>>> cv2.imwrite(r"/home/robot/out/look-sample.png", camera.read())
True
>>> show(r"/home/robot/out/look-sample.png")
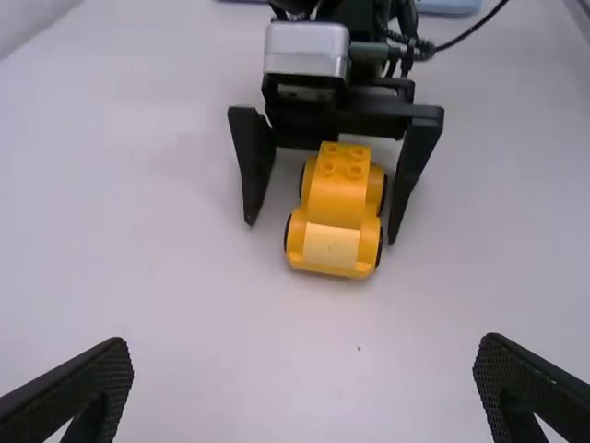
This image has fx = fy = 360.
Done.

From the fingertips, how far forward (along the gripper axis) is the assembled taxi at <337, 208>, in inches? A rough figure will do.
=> 5 inches
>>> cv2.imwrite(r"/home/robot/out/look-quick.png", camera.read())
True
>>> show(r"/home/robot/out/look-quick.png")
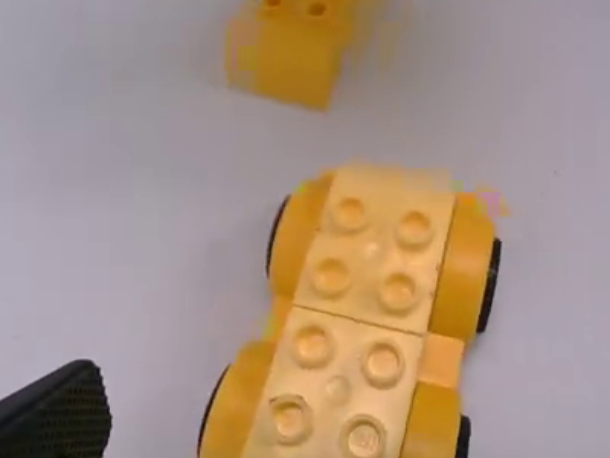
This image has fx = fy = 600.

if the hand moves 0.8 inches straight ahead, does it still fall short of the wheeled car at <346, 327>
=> yep
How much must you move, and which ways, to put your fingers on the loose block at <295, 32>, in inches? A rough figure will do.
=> left 1 inch, then up 1 inch, then forward 5 inches
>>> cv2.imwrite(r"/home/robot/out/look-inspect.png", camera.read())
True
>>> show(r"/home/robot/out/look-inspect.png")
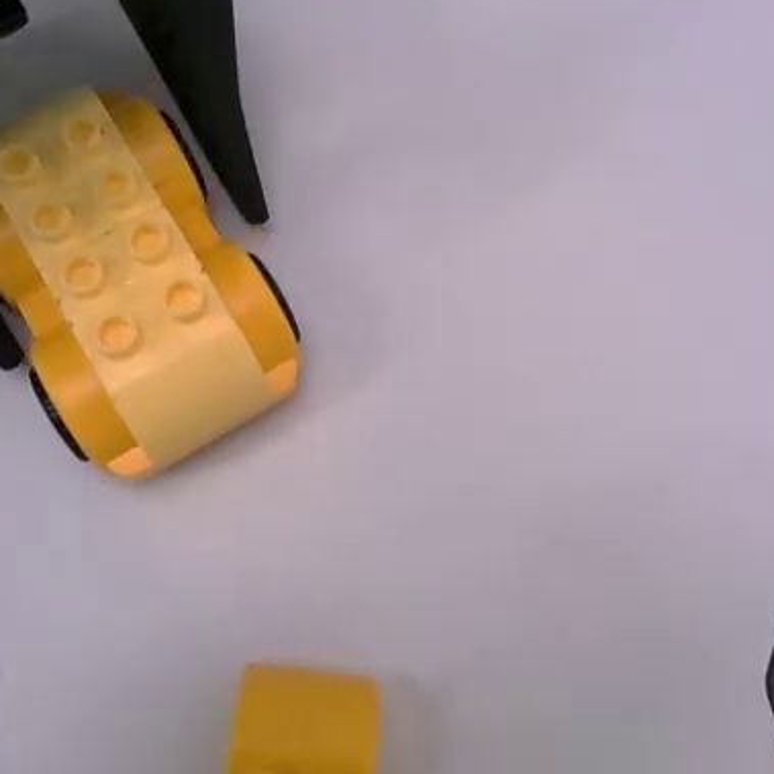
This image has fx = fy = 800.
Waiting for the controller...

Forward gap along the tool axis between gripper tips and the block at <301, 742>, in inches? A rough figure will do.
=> 2 inches
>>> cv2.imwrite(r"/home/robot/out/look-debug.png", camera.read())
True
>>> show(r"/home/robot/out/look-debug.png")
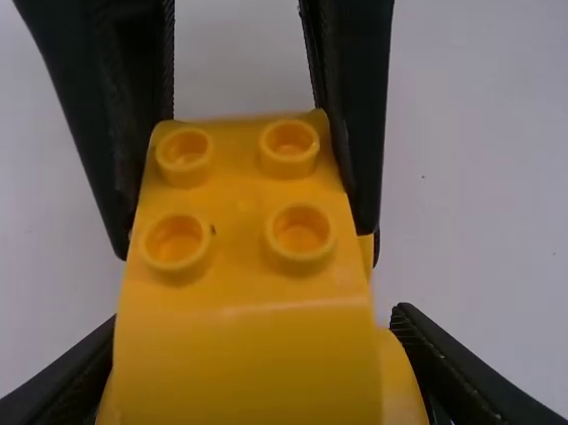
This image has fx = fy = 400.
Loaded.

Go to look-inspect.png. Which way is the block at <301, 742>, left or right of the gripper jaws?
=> left
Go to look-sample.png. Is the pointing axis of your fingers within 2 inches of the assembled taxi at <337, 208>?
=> yep
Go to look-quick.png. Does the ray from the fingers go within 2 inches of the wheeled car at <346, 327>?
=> yep
